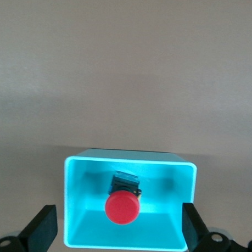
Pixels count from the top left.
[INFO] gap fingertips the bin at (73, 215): 12.1 centimetres
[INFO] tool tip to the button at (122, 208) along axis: 6.1 centimetres
